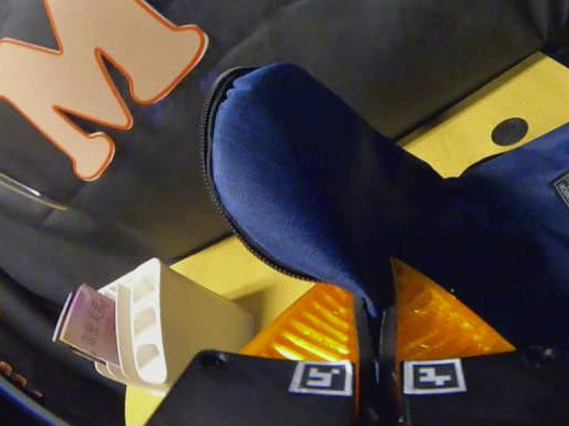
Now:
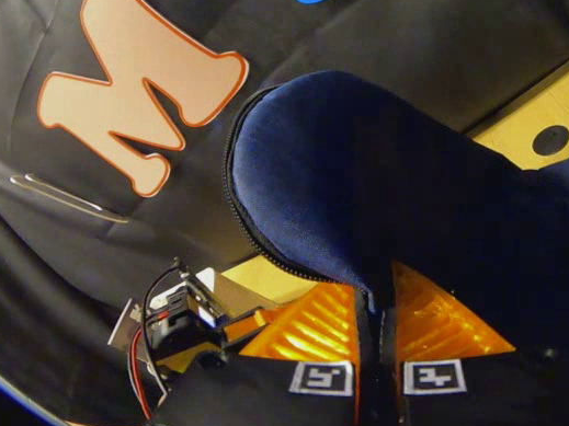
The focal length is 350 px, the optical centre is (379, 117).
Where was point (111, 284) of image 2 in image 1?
[49, 277]
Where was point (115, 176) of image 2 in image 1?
[56, 157]
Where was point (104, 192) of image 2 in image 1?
[43, 174]
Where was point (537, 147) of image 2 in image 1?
[496, 137]
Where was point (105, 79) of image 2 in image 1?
[56, 48]
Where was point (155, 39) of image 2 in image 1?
[115, 8]
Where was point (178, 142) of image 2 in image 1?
[125, 121]
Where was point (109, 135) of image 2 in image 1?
[53, 110]
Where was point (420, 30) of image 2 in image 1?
[386, 16]
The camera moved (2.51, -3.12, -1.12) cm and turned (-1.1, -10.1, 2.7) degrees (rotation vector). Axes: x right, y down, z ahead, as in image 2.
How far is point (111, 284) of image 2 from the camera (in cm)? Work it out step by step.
Same point in image 1: (49, 277)
Lens distortion: too large to triangulate
Depth ≈ 74.8 cm
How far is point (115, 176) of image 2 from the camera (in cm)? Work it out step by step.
Same point in image 1: (56, 157)
Lens distortion: too large to triangulate
Depth ≈ 52.9 cm
